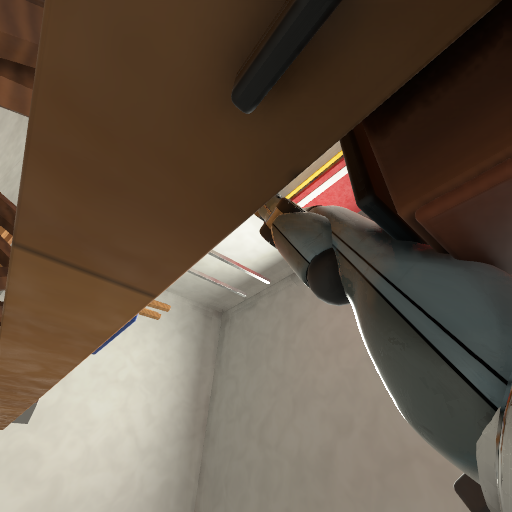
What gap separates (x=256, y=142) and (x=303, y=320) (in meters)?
4.809

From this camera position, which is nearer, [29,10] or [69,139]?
[69,139]

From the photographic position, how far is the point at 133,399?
4907 millimetres

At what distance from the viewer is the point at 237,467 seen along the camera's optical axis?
439.4 cm

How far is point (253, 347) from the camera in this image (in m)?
5.430

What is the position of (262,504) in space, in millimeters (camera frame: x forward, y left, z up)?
(3750, -91, -3489)

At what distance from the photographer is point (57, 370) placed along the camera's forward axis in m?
0.302

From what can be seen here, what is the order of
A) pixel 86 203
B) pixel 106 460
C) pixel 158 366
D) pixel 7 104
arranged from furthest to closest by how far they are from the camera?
pixel 158 366, pixel 106 460, pixel 7 104, pixel 86 203

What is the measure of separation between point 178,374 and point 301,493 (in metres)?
3.191

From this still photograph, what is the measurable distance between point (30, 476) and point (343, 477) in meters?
4.219

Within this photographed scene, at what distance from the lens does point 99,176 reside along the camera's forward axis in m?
0.088

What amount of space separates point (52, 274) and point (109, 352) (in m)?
5.814

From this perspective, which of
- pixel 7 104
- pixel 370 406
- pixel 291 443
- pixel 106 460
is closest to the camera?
pixel 7 104

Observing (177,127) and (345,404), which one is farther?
(345,404)

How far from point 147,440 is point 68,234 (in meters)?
5.997

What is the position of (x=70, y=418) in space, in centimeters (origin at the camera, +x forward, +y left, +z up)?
(424.0, 294.5, -258.0)

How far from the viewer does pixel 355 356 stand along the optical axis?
362.3cm

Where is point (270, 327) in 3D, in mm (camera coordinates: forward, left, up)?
(5285, -287, -1415)

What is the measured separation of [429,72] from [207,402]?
6.622 meters

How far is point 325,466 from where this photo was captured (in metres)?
3.304

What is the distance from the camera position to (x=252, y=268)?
542.2 centimetres

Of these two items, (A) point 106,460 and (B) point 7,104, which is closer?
(B) point 7,104

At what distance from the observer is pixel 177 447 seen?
197.42 inches
